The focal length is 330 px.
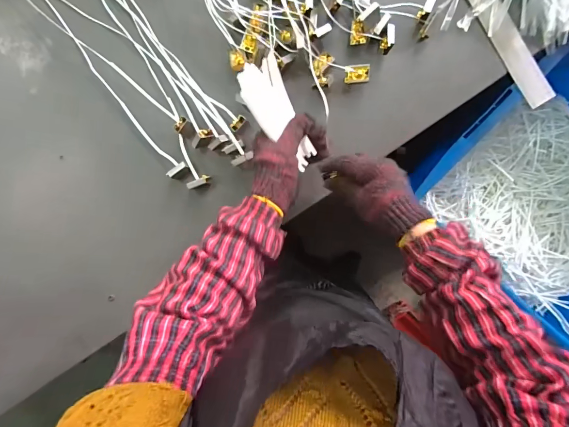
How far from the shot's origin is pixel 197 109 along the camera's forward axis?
20.74 inches

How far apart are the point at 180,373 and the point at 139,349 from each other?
4.7cm

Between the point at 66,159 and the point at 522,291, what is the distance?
1075 mm

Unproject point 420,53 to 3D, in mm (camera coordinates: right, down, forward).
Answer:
(212, -249, 508)

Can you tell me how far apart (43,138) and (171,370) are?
1.794ft

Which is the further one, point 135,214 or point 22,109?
point 135,214

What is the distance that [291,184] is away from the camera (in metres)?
0.435

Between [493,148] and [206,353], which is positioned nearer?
[206,353]

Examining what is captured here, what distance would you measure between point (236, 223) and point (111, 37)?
0.398m

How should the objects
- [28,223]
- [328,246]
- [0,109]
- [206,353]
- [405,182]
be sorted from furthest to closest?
[328,246]
[28,223]
[0,109]
[405,182]
[206,353]

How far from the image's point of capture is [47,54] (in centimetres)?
54.6

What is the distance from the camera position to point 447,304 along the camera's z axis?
34.8 cm

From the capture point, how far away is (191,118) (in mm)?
524

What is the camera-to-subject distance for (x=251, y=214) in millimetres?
404

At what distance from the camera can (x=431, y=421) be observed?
0.755ft

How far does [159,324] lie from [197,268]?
7.7cm

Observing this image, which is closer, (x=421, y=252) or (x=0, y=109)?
(x=421, y=252)

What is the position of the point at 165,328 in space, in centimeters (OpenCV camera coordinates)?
(-11.6, 11.2, 31.8)

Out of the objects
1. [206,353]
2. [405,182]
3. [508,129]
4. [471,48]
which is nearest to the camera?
[206,353]

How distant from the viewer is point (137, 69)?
1.734ft

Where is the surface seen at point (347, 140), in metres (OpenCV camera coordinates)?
(0.102, -0.119, 0.532)

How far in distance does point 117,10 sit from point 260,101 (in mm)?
319

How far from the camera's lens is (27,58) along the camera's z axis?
543 mm
